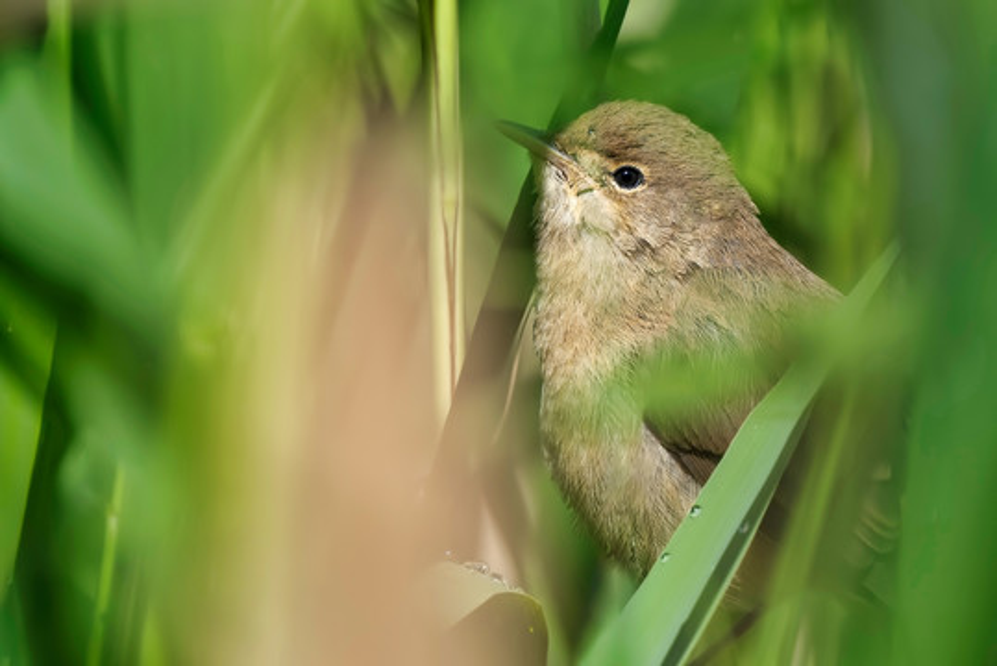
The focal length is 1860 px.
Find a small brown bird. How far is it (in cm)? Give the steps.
Pixel: (650, 317)
Endpoints: (646, 572), (653, 106)
Size in the image = sqrt((653 - 646)^2 + (572 - 106)^2) = 466 px
Real size: about 6.8 cm
Distance from the camera = focal length * real size / size in the image = 1860 * 6.8 / 466 = 27.1 cm
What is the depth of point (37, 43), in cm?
21.2
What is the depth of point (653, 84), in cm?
24.1
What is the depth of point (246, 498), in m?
0.159
